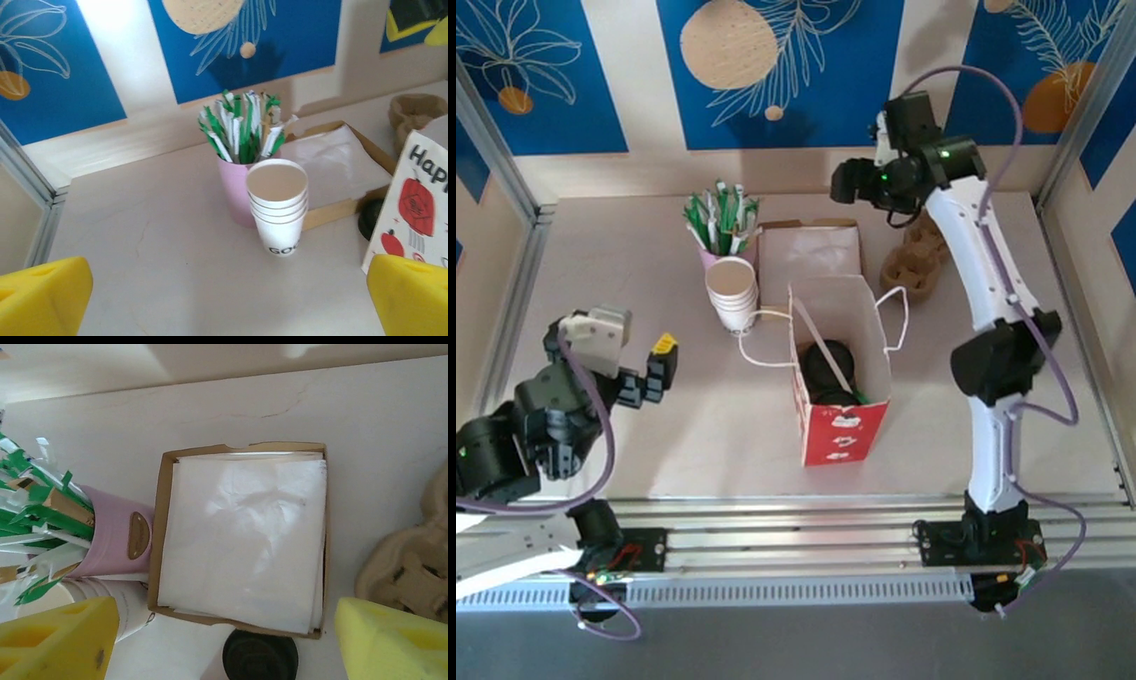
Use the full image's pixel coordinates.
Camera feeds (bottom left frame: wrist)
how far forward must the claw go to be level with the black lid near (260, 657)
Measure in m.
0.135 m more.

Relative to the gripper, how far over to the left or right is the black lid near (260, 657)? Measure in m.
It comes to 0.041 m right.

